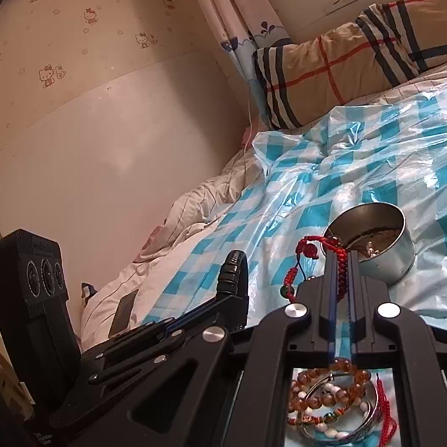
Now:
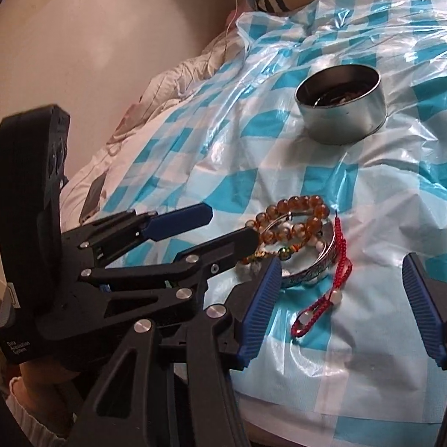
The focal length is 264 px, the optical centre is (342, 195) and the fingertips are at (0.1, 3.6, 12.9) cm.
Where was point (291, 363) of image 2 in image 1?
out of view
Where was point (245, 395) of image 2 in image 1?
out of view
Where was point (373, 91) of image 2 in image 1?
[400, 237]
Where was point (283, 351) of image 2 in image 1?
out of view
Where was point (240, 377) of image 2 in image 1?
out of view
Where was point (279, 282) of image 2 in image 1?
[328, 443]
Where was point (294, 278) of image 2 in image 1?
[342, 441]
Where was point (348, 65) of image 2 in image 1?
[371, 203]
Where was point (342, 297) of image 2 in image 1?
out of view
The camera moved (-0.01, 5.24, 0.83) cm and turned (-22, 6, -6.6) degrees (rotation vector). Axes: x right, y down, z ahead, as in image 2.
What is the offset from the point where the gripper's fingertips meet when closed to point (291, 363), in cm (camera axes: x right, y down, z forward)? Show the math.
Same point in image 1: out of view, so can't triangulate
Depth by eye: about 12.5 cm
Right of the camera: about -2.9 cm
Down from the camera: about 9.5 cm
Offset = (right, down, depth) - fingertips = (-2.9, 9.5, 12.5) - (0.1, 3.6, 12.9) = (-3.0, 5.9, -0.4) cm
Between the fingers? no
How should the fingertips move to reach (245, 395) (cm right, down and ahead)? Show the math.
Same point in image 1: out of view, so can't triangulate
Depth by eye: about 11.2 cm
Right of the camera: about -5.6 cm
Down from the camera: about 11.6 cm
Offset = (right, down, depth) - fingertips = (-5.6, 11.6, 11.2) - (0.1, 3.6, 12.9) = (-5.7, 8.0, -1.7) cm
Between the fingers? no
